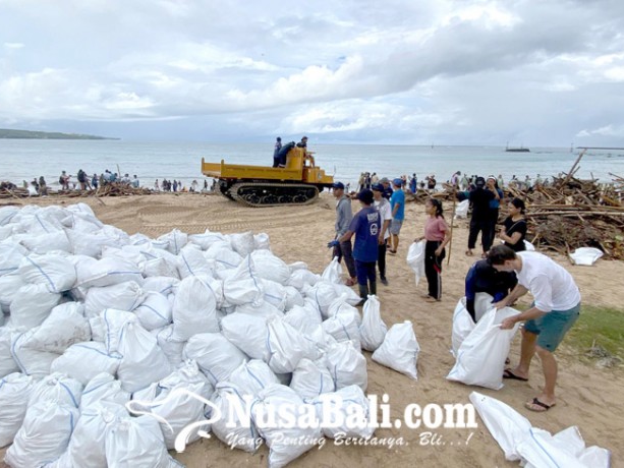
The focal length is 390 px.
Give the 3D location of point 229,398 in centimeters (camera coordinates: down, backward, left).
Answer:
(101, -238, 51)

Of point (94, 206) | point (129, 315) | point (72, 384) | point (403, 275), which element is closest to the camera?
point (72, 384)

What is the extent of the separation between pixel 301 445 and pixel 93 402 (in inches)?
49.1

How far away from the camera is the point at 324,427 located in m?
2.43

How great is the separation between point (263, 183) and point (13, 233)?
26.7 ft

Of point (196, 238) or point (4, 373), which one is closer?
point (4, 373)

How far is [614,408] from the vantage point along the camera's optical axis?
3117mm

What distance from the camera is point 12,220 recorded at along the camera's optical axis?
4.51 m

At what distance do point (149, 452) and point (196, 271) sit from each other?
2.10m

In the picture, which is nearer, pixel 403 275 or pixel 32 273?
pixel 32 273

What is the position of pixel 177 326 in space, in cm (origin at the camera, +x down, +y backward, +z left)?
(69, -288, 100)

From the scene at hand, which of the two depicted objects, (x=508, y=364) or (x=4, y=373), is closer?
(x=4, y=373)

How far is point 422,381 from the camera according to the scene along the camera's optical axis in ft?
10.7

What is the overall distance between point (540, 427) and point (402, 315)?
74.4 inches

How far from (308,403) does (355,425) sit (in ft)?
1.05

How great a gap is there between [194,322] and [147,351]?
397 mm

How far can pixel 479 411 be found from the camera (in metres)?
2.82

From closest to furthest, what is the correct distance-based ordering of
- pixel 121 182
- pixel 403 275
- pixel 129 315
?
pixel 129 315 → pixel 403 275 → pixel 121 182

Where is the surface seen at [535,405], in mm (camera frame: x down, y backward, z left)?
(1307, -3006, -1703)

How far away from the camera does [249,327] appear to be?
2887mm

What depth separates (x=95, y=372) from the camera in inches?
96.5

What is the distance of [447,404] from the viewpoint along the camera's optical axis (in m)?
2.95

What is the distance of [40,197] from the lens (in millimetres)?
13468
